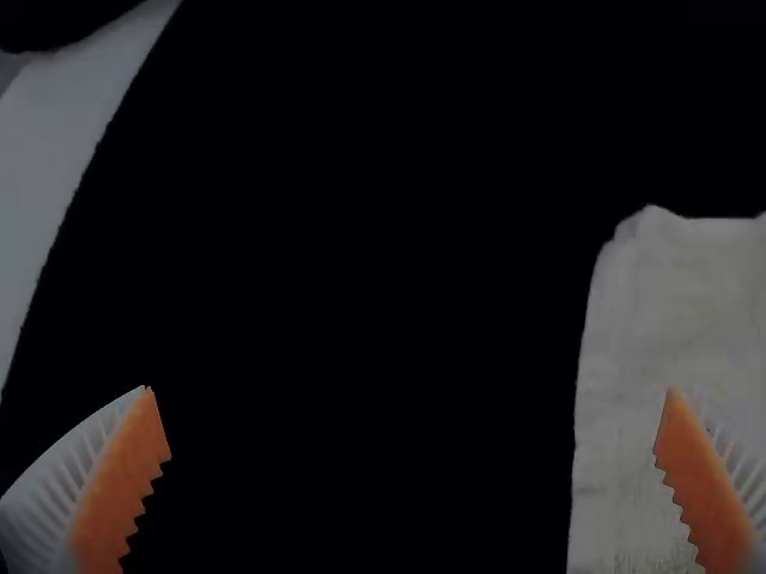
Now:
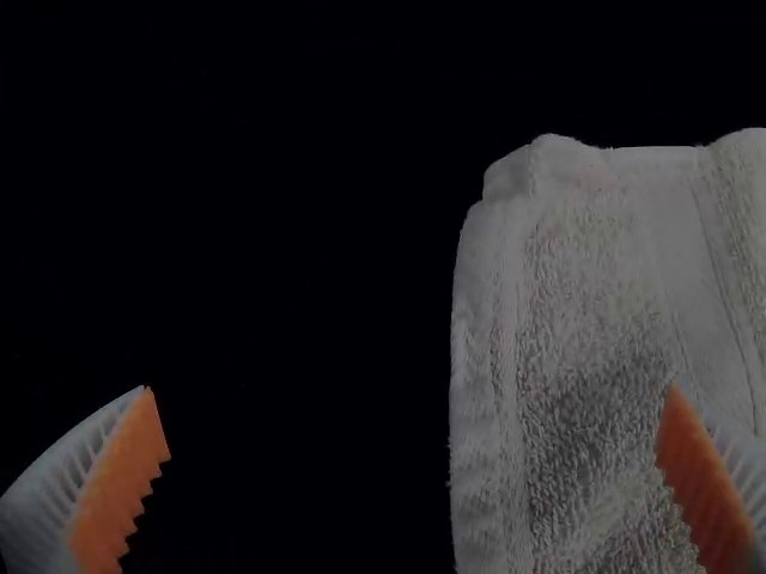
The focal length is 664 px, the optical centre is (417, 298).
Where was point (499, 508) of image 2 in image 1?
[603, 404]
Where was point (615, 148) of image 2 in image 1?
[694, 218]
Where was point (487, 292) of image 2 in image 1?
[608, 289]
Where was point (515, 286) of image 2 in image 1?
[624, 288]
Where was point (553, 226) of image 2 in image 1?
[650, 259]
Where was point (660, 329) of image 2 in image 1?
[708, 321]
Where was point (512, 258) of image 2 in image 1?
[624, 273]
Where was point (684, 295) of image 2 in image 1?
[726, 304]
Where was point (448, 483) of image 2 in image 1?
[575, 391]
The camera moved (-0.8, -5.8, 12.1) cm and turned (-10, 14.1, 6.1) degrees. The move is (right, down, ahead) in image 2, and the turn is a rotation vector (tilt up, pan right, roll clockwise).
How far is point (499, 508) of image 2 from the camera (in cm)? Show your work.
Same point in image 1: (603, 404)
Lens distortion: too large to triangulate
Depth by eye ≈ 15.1 cm
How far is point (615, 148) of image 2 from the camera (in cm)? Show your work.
Same point in image 1: (694, 218)
Lens distortion: too large to triangulate
Depth by eye ≈ 19.6 cm
